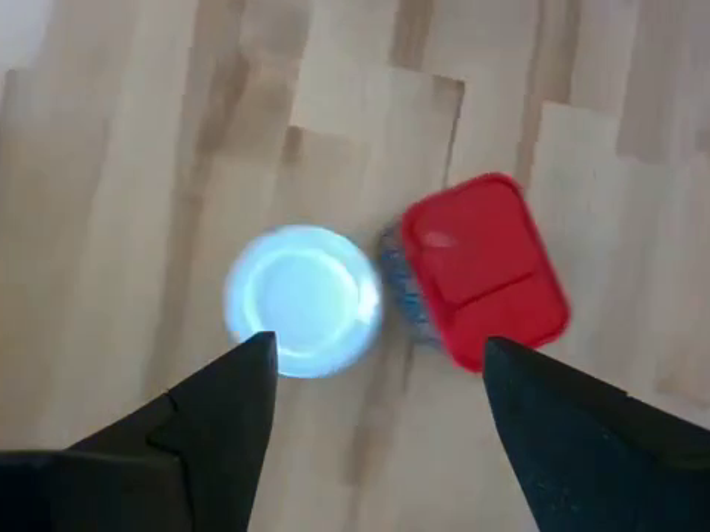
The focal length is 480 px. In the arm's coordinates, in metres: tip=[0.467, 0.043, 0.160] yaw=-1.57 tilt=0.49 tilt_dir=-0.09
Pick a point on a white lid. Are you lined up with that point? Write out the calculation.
White lid: pixel (302, 282)
Spot straight below the gripper: (368, 351)
Error right in the image: about -0.020 m
Error up in the image: about 0.020 m
Image right, in the arm's axes = (cos(yaw), sin(yaw)) = (cos(-1.57), sin(-1.57)) = (0.001, -1.000)
Image up, in the arm's axes = (-sin(yaw), cos(yaw)) = (1.000, 0.001)
Move = error right * image right + error up * image up = -0.020 * (0.001, -1.000) + 0.020 * (1.000, 0.001) = (0.020, 0.020) m
Target = tip + move = (0.467, 0.043) + (0.020, 0.020) = (0.487, 0.063) m
Distance to move = sqrt(0.020^2 + 0.020^2) = 0.028 m
Lined up (within 0.02 m)? 0.028 >= 0.02, so no
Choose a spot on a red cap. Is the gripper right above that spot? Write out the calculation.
Red cap: pixel (474, 249)
Spot straight below the gripper: (368, 351)
Error right in the image: about 0.040 m
Error up in the image: about 0.035 m
Image right, in the arm's axes = (cos(yaw), sin(yaw)) = (cos(-1.57), sin(-1.57)) = (0.001, -1.000)
Image up, in the arm's axes = (-sin(yaw), cos(yaw)) = (1.000, 0.001)
Move = error right * image right + error up * image up = 0.040 * (0.001, -1.000) + 0.035 * (1.000, 0.001) = (0.035, -0.040) m
Target = tip + move = (0.467, 0.043) + (0.035, -0.040) = (0.502, 0.003) m
Distance to move = sqrt(0.035^2 + (-0.040)^2) = 0.053 m
Lined up (within 0.02 m)? 0.053 >= 0.02, so no
